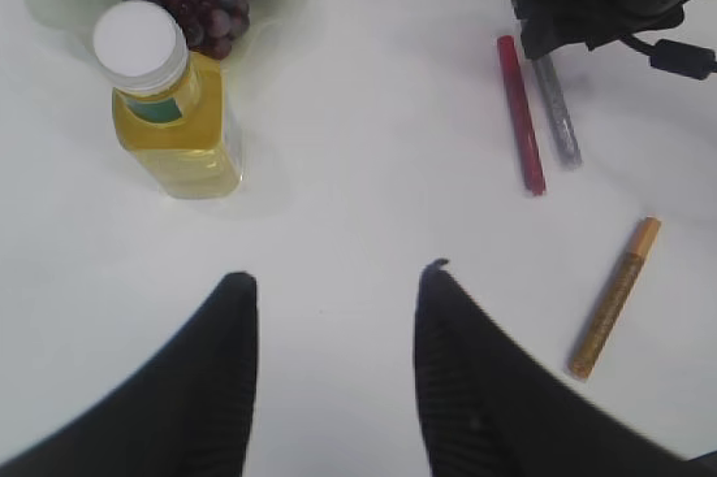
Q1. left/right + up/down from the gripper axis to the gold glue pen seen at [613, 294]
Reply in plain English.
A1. You'd move 198 mm to the right and 183 mm down.

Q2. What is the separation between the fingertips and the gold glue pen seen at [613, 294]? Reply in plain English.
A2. 392 mm.

